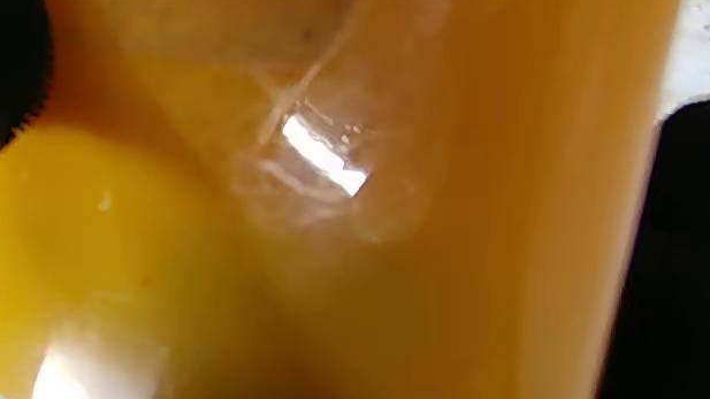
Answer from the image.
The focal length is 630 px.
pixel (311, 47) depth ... 2.7 inches
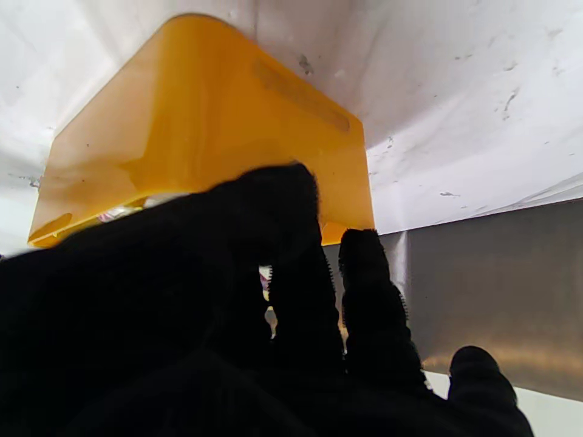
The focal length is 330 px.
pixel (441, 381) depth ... 14.9 inches
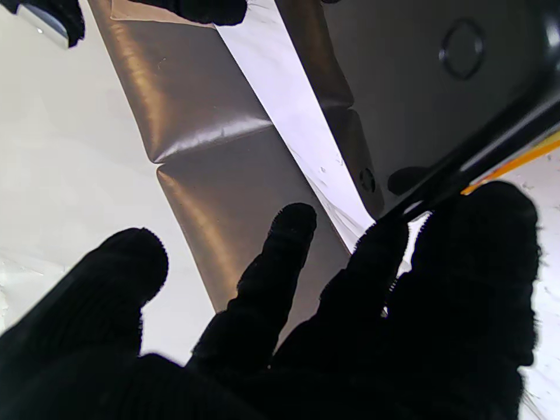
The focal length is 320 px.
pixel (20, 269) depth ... 13.3 inches
